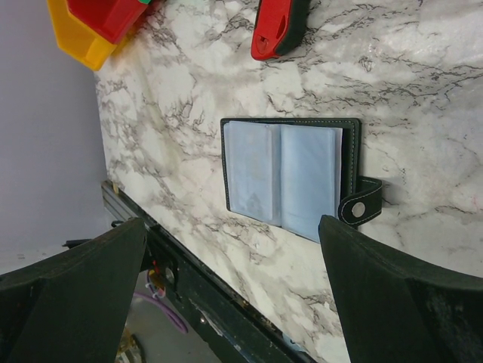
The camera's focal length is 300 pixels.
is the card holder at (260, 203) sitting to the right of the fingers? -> yes
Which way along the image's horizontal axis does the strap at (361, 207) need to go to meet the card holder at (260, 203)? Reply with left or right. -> left
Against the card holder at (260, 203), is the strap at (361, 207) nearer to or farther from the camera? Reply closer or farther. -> closer
